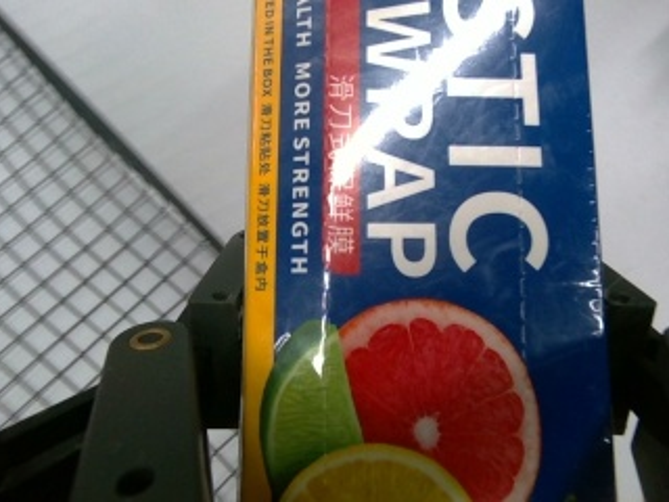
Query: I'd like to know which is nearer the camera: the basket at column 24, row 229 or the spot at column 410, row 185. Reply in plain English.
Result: It's the spot at column 410, row 185.
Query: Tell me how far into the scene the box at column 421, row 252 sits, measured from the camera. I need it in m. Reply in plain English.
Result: 0.070m or so.
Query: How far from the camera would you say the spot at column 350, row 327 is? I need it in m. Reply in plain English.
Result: About 0.069m from the camera.
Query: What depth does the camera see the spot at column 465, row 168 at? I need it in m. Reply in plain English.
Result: Approximately 0.072m.
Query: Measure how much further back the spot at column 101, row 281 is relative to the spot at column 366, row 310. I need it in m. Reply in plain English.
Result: Looks like 0.164m.
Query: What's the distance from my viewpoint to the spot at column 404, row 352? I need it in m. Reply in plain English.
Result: 0.068m from the camera.
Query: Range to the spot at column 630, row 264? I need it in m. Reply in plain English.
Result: It's roughly 0.243m from the lens.
